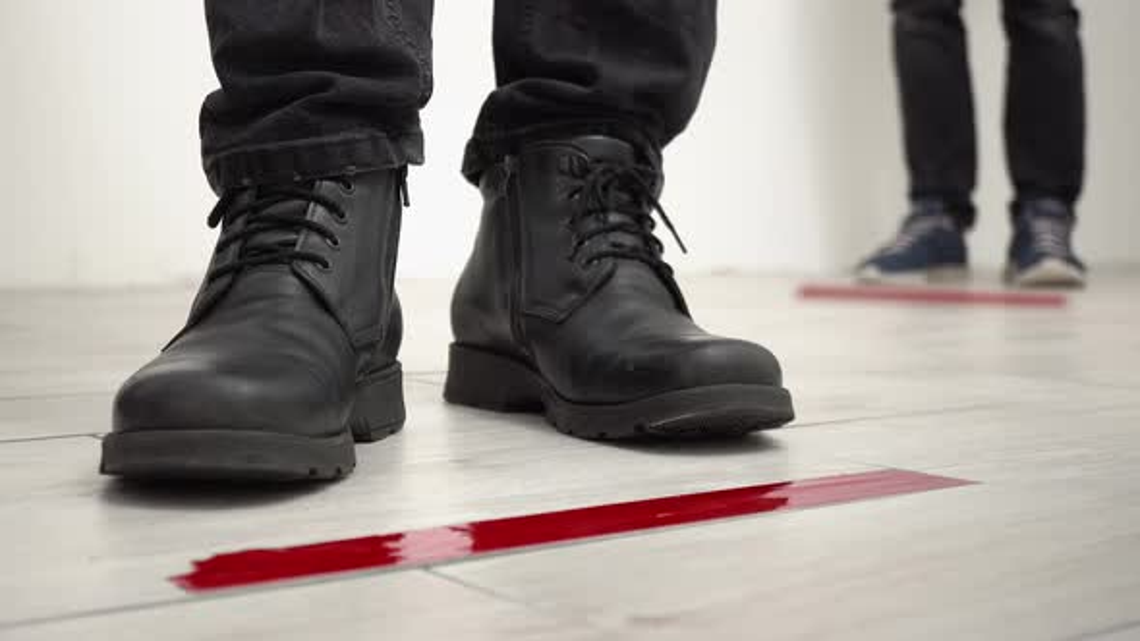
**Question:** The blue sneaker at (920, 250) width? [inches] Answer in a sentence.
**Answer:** The physical width of the blue sneaker at (920, 250) comes out to 3.3 inches.

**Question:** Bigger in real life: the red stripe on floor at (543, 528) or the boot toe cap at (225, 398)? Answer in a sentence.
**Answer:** Between the boot toe cap at (225, 398) and the red stripe on floor at (543, 528), the bigger item is the red stripe on floor.

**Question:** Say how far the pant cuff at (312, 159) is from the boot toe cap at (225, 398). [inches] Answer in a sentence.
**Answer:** A string stretched from the pant cuff at (312, 159) to the boot toe cap at (225, 398) would measure 6.4 inches.

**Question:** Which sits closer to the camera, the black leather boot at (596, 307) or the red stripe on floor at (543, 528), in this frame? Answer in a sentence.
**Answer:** Out of the black leather boot at (596, 307) and the red stripe on floor at (543, 528), closest to the camera is the red stripe on floor.

